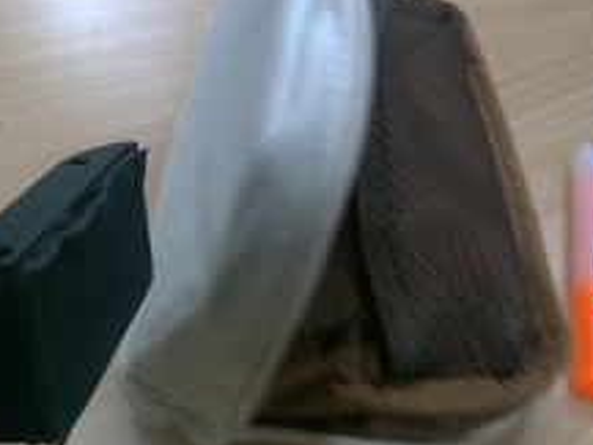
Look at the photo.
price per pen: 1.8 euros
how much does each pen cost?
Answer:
1.8 euros
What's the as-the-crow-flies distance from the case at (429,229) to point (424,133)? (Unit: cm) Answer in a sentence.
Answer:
The case at (429,229) and point (424,133) are 4.7 cm apart.
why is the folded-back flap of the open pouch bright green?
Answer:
it's not green, it's pale grey
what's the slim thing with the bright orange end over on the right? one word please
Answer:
highlighter
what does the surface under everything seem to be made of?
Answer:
it looks like light-coloured wood or a wood-effect laminate.
